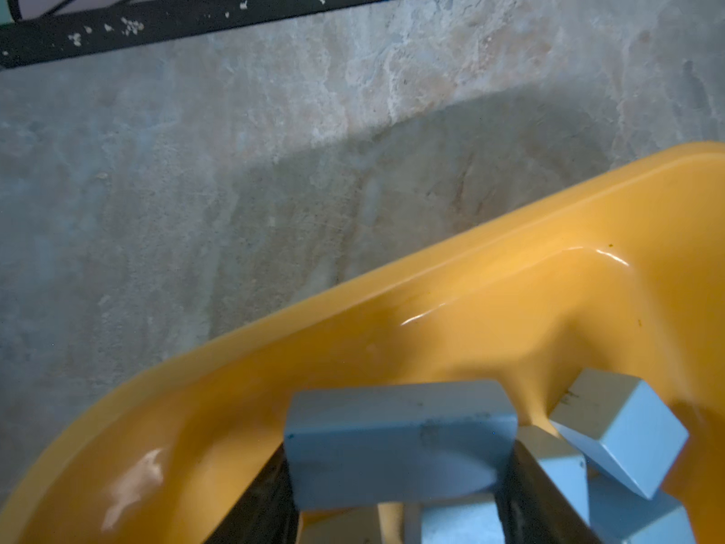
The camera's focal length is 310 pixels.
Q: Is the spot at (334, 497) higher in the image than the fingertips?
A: no
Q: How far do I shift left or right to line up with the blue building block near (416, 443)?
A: right 0.2 in
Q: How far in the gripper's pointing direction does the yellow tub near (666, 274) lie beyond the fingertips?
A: about 2.8 in
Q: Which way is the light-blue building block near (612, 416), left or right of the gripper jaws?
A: right
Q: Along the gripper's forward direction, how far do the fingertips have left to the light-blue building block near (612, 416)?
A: about 0.8 in
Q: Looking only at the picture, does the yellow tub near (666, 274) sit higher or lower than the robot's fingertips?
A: higher
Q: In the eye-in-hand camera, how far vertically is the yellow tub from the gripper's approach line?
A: up 0.8 in
